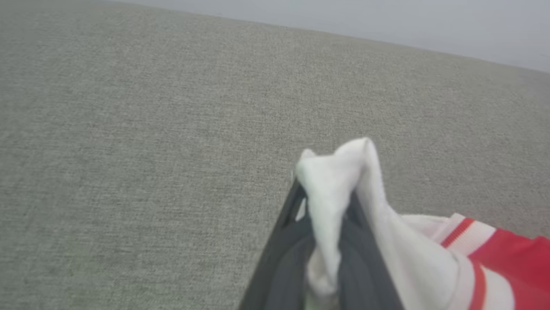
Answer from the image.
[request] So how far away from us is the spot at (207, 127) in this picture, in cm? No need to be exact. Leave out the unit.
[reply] 24
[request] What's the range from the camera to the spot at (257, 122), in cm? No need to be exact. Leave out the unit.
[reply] 25
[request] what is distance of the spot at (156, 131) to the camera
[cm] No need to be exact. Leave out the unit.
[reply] 23
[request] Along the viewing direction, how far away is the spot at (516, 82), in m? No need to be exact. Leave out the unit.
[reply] 0.35
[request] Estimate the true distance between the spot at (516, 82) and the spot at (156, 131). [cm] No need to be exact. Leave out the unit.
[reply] 39
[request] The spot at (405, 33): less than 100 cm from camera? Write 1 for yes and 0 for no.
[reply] 1
